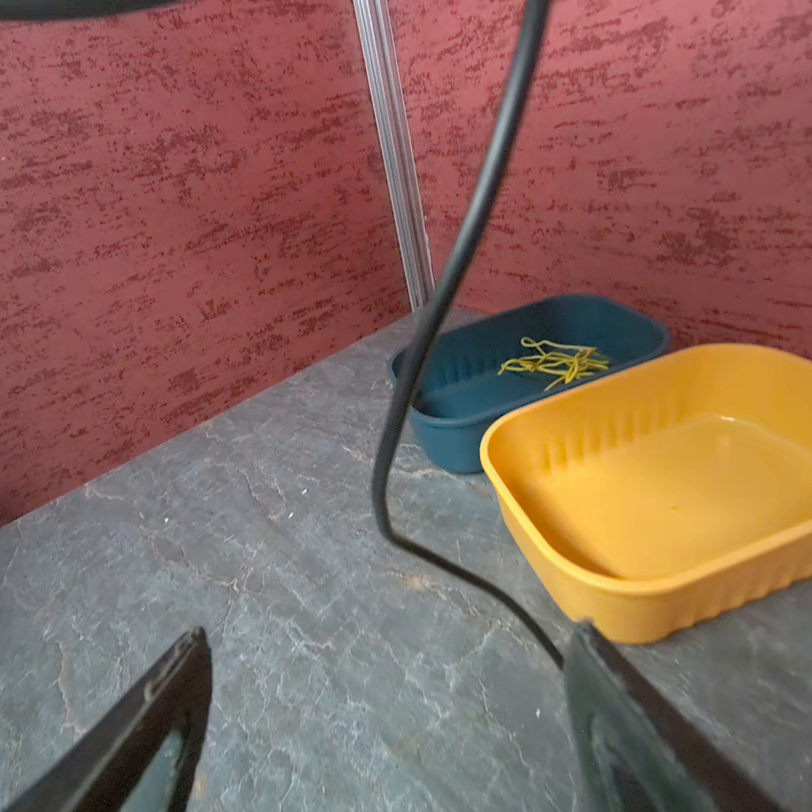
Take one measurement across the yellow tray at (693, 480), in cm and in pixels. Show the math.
Actual size ~ 17.8 cm
Edge pixels: (679, 352), (776, 588)
Size in pixels = sqrt((776 - 679)**2 + (588 - 352)**2) = 255 px
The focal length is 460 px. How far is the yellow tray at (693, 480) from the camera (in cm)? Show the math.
Distance from the camera = focal length * actual size / size in pixels = 460 * 17.8 / 255 = 32.1 cm
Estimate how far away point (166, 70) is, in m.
0.536
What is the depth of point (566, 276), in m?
0.573
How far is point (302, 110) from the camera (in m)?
0.633
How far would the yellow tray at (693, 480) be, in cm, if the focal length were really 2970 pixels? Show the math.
Distance from the camera = focal length * actual size / size in pixels = 2970 * 17.8 / 255 = 207.3 cm
